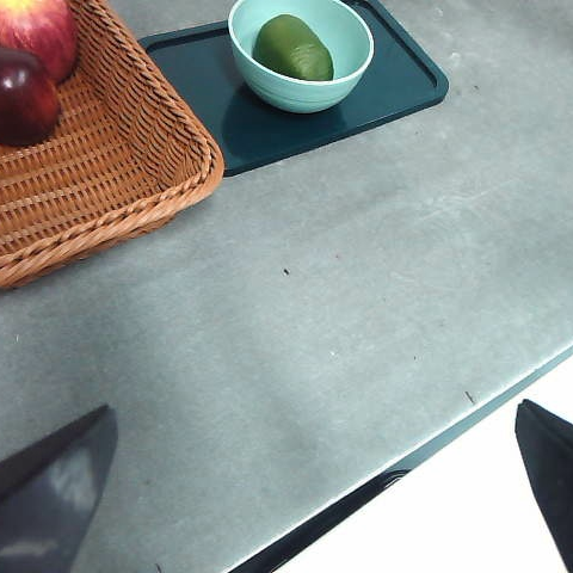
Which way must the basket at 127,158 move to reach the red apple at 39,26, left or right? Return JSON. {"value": "left"}
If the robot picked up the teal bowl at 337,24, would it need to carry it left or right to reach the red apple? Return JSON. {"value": "left"}
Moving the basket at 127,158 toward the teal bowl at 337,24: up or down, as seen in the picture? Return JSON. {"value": "up"}
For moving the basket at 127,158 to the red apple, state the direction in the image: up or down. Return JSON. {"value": "up"}
